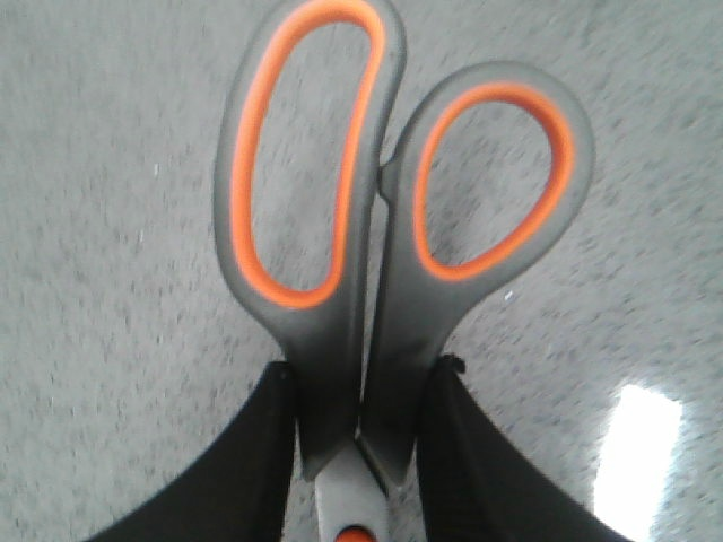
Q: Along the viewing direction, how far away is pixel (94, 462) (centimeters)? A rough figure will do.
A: About 27 centimeters
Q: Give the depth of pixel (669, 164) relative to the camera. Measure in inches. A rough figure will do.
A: About 10 inches
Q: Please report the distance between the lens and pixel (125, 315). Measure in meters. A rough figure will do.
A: About 0.28 meters
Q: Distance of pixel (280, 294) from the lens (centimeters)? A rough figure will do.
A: About 12 centimeters
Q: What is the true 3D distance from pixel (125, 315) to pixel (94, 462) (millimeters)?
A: About 70 millimeters
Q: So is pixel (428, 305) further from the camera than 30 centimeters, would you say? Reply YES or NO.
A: NO
